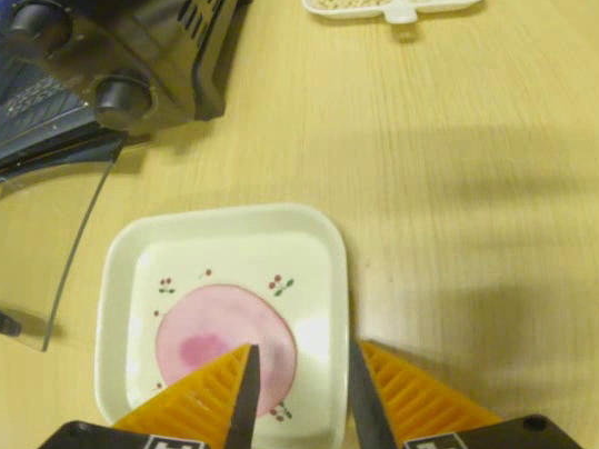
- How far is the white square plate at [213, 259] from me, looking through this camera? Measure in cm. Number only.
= 20.2
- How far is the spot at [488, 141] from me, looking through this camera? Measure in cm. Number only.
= 17.6
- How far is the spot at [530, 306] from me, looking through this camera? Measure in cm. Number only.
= 14.0
